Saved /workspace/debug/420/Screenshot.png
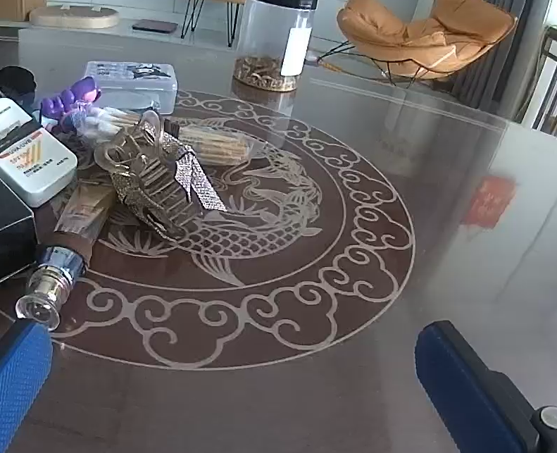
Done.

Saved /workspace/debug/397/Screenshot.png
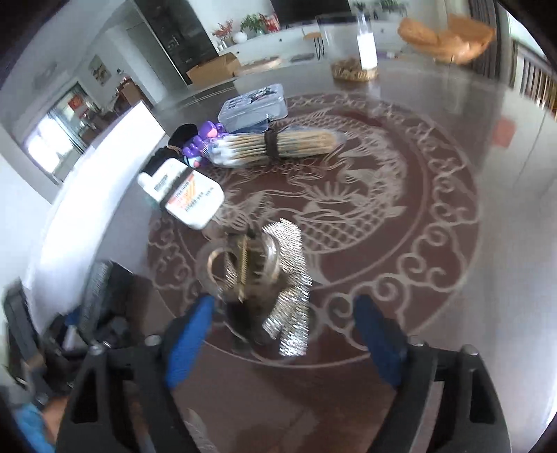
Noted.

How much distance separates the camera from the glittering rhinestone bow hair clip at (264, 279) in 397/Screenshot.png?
Its depth is about 4.8 inches.
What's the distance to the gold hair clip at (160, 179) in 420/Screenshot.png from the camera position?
Approximately 9.6 inches.
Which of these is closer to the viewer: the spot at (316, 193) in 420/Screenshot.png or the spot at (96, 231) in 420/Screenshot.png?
The spot at (96, 231) in 420/Screenshot.png is in front.
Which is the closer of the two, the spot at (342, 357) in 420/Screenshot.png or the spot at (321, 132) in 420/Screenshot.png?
the spot at (342, 357) in 420/Screenshot.png
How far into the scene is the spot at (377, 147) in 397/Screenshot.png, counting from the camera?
Its depth is about 6.9 inches.
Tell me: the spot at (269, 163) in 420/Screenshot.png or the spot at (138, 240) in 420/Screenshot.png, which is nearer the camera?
It's the spot at (138, 240) in 420/Screenshot.png.
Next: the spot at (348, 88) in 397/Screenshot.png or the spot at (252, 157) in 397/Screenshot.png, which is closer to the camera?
I'd say the spot at (252, 157) in 397/Screenshot.png.
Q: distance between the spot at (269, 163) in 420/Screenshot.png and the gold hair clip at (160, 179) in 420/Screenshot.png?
roughly 5.2 inches
